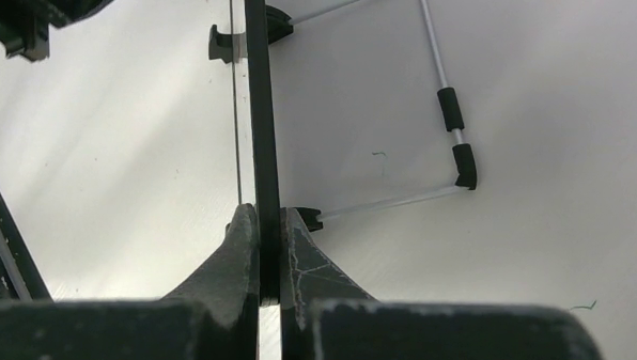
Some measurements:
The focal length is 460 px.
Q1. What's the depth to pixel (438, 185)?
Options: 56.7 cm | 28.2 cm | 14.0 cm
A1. 28.2 cm

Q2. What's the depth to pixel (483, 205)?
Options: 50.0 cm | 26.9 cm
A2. 26.9 cm

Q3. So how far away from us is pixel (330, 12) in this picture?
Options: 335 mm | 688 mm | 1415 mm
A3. 335 mm

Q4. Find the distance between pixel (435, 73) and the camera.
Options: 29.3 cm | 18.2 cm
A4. 29.3 cm

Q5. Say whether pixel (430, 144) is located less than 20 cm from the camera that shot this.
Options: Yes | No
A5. No

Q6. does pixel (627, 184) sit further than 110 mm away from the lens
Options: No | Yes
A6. Yes

